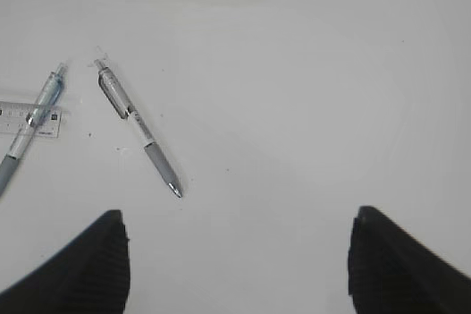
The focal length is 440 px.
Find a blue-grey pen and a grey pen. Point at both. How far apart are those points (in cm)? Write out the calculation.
Blue-grey pen: at (49, 94), depth ≈ 40.5 cm
Grey pen: at (109, 83), depth ≈ 40.5 cm
Gap across the image ≈ 5.5 cm
Depth gap = 40.5 - 40.5 = 0.0 cm
Straight-line distance = sqrt(gap across the image^2 + depth gap^2) = sqrt(5.5^2 + 0.0^2) = 5.5 cm
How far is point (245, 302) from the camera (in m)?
0.388
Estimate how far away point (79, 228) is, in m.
0.397
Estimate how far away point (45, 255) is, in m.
0.394
